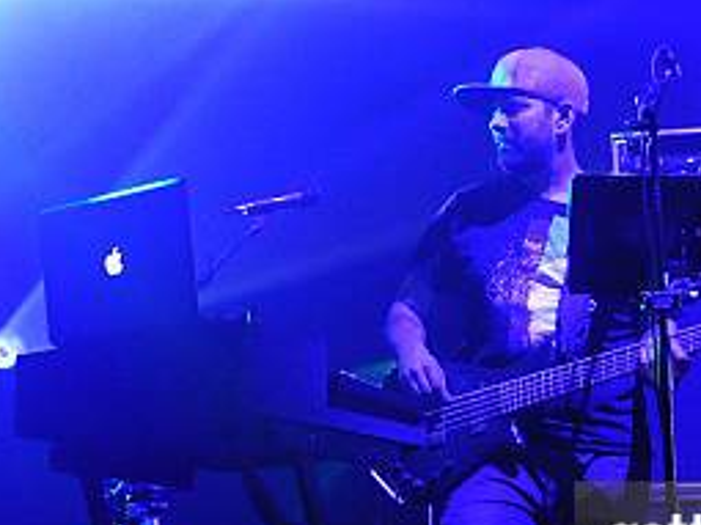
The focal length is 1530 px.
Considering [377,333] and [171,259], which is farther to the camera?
[377,333]

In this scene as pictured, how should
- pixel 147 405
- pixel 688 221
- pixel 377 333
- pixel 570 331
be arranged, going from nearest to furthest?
1. pixel 147 405
2. pixel 688 221
3. pixel 570 331
4. pixel 377 333

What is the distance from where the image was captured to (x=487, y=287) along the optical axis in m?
4.27

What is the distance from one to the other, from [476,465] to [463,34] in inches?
105

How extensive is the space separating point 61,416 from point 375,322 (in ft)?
9.64

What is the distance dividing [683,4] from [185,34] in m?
2.03

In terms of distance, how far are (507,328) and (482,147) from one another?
2.06m

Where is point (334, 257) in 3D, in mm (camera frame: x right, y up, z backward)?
(-64, 20, -6079)

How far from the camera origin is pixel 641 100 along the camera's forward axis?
3.56 metres

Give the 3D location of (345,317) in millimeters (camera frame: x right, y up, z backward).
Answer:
(-21, -216, -6013)

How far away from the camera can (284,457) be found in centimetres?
306

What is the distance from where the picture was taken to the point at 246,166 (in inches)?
250

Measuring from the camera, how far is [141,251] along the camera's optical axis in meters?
3.17

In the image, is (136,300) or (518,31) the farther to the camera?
(518,31)

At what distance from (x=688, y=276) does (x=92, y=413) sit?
144cm

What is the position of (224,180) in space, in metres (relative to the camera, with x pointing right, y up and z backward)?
(-0.51, 0.33, -6.32)

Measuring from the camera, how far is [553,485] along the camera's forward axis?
406cm

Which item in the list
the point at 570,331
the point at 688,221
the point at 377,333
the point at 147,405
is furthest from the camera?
the point at 377,333

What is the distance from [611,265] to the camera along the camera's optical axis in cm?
350

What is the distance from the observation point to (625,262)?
11.5 ft

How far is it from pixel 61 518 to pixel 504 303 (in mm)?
2471

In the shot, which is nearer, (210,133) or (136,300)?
(136,300)

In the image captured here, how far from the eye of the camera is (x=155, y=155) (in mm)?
6373
